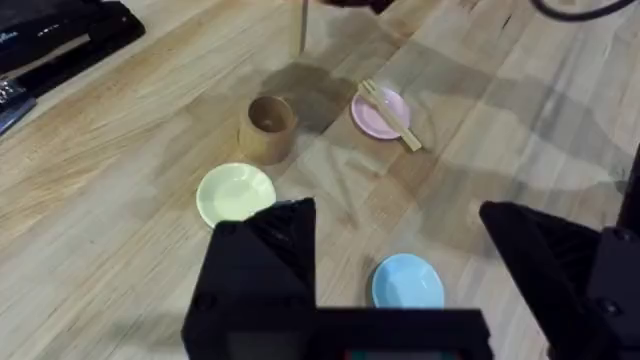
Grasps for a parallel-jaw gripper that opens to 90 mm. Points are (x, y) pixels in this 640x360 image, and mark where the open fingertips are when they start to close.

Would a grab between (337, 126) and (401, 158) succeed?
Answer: No

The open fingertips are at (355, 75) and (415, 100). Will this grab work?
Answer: No

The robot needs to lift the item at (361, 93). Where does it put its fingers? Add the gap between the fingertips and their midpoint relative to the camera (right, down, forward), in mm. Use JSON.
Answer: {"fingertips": [[346, 102], [410, 126]], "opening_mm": 89, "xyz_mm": [80, -89, 470]}

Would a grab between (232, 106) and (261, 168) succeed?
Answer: Yes

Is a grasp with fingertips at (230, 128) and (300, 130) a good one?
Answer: Yes

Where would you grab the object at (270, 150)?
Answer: [[229, 124], [302, 139]]

